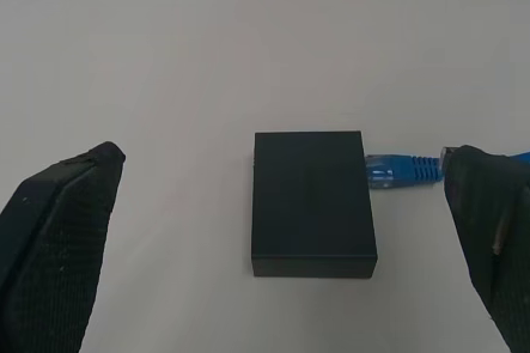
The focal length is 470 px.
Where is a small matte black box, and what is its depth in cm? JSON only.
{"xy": [315, 204], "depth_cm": 17.6}
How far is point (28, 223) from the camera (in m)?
0.07
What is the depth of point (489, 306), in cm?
8.1
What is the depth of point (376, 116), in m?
0.22
